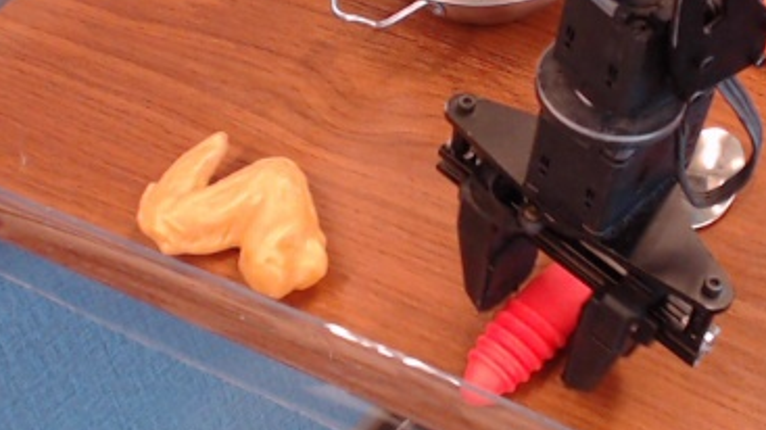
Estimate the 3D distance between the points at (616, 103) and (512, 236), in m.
0.090
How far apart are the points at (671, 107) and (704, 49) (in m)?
0.029
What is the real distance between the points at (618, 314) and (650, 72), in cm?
8.1
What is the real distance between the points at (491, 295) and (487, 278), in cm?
1.3
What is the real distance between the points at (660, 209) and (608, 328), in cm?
3.7
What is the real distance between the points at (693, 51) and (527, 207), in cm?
10.0
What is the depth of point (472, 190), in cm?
37.5
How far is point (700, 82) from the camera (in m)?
0.311
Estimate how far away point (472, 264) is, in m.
0.392
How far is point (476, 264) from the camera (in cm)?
39.0
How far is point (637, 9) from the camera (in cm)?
29.8
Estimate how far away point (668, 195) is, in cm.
36.5
